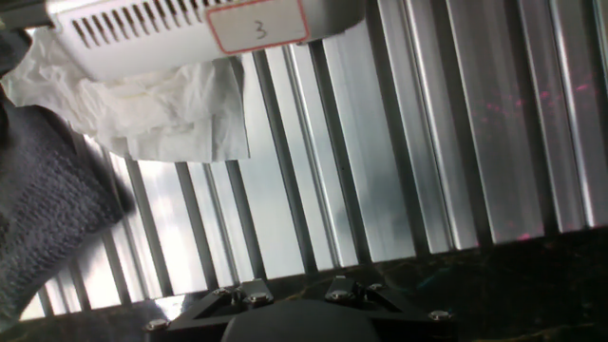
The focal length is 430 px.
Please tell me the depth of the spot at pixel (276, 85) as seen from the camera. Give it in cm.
~29.4 centimeters
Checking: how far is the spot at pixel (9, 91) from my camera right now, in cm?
~29.0 centimeters
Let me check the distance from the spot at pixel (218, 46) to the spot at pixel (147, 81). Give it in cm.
~19.9 centimeters
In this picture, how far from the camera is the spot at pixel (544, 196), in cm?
~26.8 centimeters
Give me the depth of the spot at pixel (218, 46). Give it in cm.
~10.9 centimeters
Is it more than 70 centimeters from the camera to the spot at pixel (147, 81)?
no
